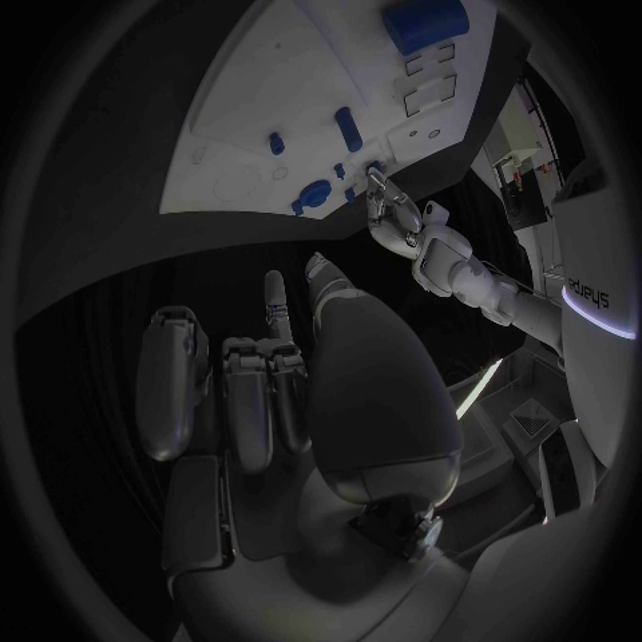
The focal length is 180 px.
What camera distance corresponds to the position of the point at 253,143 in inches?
5.27

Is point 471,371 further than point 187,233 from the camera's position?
Yes

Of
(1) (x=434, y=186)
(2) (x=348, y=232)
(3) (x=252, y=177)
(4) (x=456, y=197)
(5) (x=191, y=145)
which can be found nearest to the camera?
(5) (x=191, y=145)

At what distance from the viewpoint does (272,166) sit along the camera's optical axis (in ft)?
0.640

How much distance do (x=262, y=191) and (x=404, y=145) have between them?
24.1 cm

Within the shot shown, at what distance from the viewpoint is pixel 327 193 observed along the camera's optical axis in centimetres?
29.8

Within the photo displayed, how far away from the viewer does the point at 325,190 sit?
29.0 cm

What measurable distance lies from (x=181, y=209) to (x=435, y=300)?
1.213 m

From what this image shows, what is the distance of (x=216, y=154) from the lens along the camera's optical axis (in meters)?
0.135

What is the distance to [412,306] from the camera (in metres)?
1.004

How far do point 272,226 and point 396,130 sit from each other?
0.966ft

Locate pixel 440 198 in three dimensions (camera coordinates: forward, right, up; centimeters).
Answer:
(95.8, 85.2, 67.5)

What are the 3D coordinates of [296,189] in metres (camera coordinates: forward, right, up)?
(0.273, -0.037, 0.179)

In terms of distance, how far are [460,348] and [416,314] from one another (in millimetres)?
413

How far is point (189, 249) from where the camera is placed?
27.6cm

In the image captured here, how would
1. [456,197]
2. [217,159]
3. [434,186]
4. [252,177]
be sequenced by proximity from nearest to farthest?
[217,159] → [252,177] → [434,186] → [456,197]

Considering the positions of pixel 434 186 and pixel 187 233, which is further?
pixel 434 186

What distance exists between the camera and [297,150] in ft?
0.557

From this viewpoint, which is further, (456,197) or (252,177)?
(456,197)

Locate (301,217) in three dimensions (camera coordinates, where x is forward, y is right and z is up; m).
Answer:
(0.404, -0.039, 0.199)

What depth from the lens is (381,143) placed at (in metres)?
0.214

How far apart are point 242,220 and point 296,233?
0.753 ft

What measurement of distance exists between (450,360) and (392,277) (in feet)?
2.070
